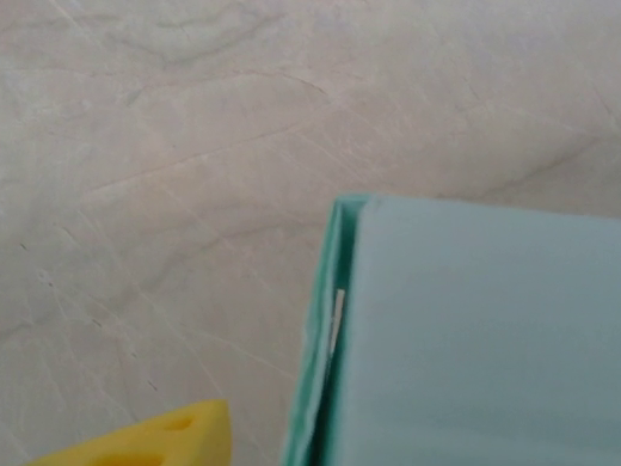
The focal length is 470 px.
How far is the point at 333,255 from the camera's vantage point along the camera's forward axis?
0.569ft

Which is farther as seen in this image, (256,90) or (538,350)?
(256,90)

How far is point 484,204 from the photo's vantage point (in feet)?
0.568

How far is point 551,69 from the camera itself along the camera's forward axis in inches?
7.45

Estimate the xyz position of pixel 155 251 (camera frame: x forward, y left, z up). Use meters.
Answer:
(0.198, 0.066, -0.008)

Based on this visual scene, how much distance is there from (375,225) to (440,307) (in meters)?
0.037

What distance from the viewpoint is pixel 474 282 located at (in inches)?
6.05

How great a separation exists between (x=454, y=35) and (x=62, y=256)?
0.199 meters

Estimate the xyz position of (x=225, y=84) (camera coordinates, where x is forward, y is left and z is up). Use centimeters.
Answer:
(22.7, 4.1, 7.1)

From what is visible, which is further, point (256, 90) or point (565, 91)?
point (256, 90)

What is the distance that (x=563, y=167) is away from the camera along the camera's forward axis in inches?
6.78

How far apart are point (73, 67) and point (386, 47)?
0.558 ft

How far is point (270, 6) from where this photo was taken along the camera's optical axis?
24.1 cm

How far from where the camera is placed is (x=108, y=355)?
184 millimetres

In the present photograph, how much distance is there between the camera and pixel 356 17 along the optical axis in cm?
22.5

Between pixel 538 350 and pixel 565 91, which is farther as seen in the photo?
pixel 565 91

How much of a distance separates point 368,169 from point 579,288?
0.286 ft

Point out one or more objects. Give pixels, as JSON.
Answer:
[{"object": "box", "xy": [508, 366]}]
